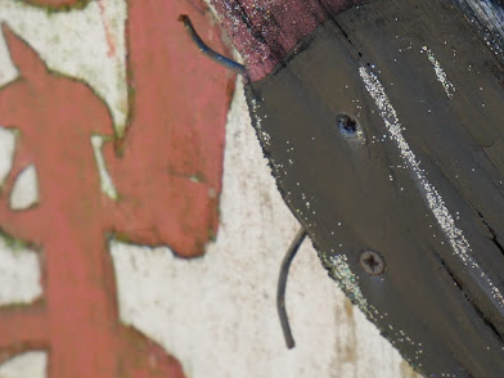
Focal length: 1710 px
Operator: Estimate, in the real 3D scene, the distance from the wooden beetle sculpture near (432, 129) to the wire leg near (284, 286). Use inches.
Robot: roughly 3.8 in
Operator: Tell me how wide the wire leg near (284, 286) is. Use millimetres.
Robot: roughly 3 mm
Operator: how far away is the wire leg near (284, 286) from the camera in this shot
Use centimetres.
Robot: roughly 54.5 cm
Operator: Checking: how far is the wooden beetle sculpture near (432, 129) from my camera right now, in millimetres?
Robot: roughly 478 mm
